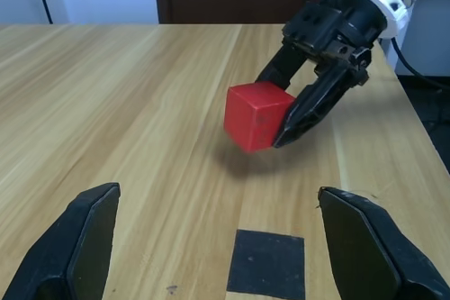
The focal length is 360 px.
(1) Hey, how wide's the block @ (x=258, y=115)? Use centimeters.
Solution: ~5.0 cm.
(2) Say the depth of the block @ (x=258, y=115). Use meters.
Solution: ~0.269 m.
